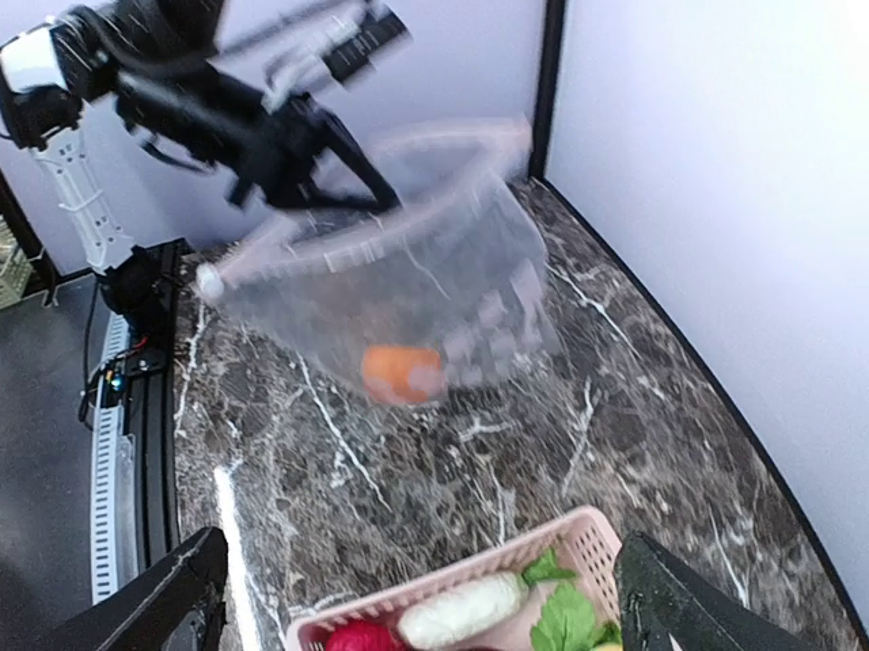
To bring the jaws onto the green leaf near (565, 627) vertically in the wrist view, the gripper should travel 32.5 centimetres down.
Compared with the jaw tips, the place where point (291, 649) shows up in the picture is lower.
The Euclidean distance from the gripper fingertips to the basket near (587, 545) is 37.4 centimetres.
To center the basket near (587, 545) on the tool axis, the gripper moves 15.7 centimetres to the right and 27.2 centimetres down.
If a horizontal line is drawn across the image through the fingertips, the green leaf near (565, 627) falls below it.
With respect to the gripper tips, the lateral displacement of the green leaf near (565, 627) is 13.4 centimetres to the right.
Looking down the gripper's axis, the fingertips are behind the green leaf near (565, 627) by 14.2 centimetres.
